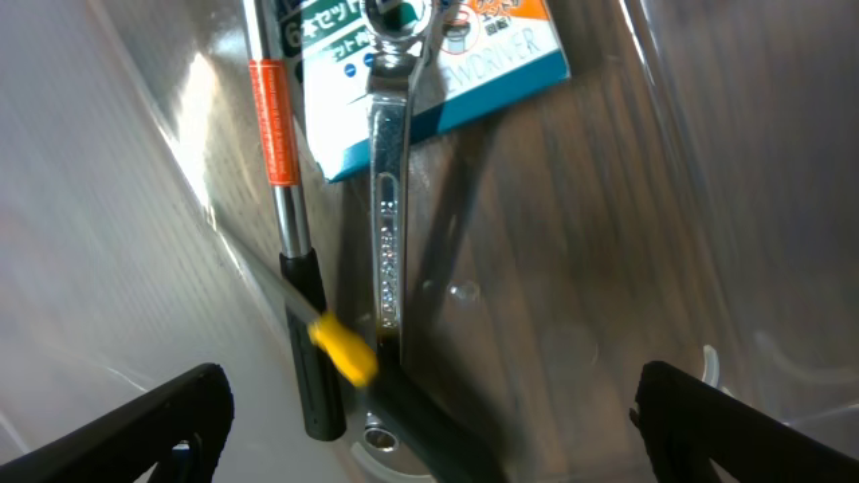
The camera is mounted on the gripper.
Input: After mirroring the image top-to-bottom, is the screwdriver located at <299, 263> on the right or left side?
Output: Left
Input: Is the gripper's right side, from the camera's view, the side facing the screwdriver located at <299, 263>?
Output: No
